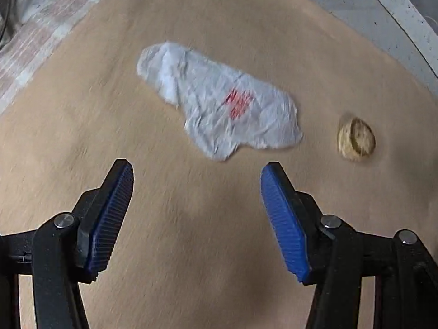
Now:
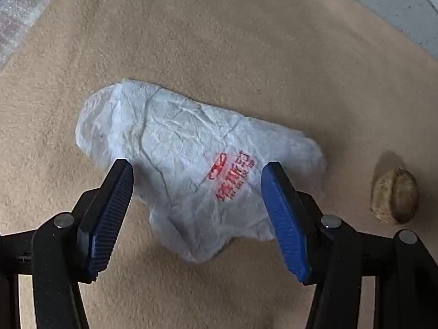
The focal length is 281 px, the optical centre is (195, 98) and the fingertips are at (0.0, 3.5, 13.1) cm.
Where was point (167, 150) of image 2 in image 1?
[201, 80]
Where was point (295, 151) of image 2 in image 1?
[277, 96]
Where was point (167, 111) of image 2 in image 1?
[199, 60]
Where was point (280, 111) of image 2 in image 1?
[269, 73]
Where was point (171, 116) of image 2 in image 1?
[202, 63]
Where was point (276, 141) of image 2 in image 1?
[266, 88]
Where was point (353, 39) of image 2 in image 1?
[324, 37]
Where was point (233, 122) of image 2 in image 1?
[239, 74]
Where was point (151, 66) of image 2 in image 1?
[185, 36]
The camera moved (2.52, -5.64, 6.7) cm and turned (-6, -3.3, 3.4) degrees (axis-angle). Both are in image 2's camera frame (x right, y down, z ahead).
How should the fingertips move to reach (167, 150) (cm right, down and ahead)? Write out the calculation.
In image 1: (201, 80)
Lens distortion: small
With the camera's turn undone = (201, 80) rotated by (6, 3.3, -3.4) degrees = (215, 49)
Disparity in y = 49 - 150 = -101 px
Pixels from centre = 49 - 98 = -49 px
Depth = (focal length * move down - pixels from centre * move ahead) / disparity = (281 * (-5.64) - (-49) * 6.7) / (-101) = (-1584.84 - (-328.3)) / (-101) = -1256.54 / (-101) = 12.4 cm
Right of the camera = (x - centre x) * depth / focal length = (167 - 195) * 12.4 / 281 = -1.2 cm
Down from the camera = (y - centre y) * depth / focal length = (150 - 98) * 12.4 / 281 = 2.3 cm
From the fingertips = (right, down, depth) - fingertips = (-1.2, 2.3, 12.4) - (0.0, 3.5, 13.1) = (-1.2, -1.2, -0.7) cm
If I closed now, would that point be between the fingertips? maybe
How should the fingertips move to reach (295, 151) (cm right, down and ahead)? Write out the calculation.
In image 1: (277, 96)
Lens distortion: small
With the camera's turn undone = (277, 96) rotated by (6, 3.3, -3.4) degrees = (294, 61)
Disparity in y = 61 - 151 = -90 px
Pixels from centre = 61 - 98 = -37 px
Depth = (focal length * move down - pixels from centre * move ahead) / disparity = (281 * (-5.64) - (-37) * 6.7) / (-90) = (-1584.84 - (-247.9)) / (-90) = -1336.94 / (-90) = 14.9 cm
Right of the camera ~ 5.6 cm
Down from the camera ~ 3.0 cm
From the fingertips = (right, down, depth) - fingertips = (5.6, 3.0, 14.9) - (0.0, 3.5, 13.1) = (5.6, -0.5, 1.8) cm
If I closed now, would that point be between the fingertips? no
